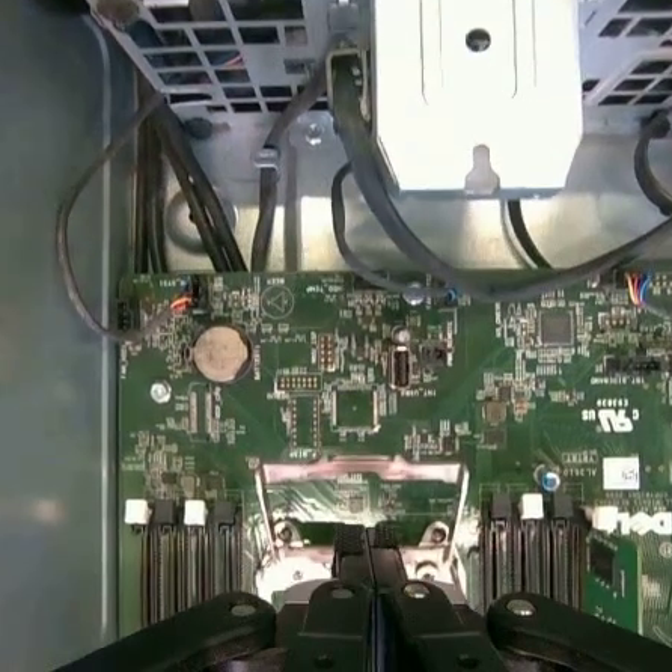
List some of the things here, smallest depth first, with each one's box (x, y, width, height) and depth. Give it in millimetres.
1. black memory slot: [550, 518, 23, 86], 210 mm
2. black memory slot: [520, 520, 25, 74], 212 mm
3. black cable: [330, 164, 121, 134], 217 mm
4. black memory slot: [155, 529, 17, 92], 218 mm
5. black cable: [506, 200, 47, 70], 223 mm
6. black cable: [157, 107, 90, 164], 230 mm
7. black cable: [250, 63, 75, 208], 238 mm

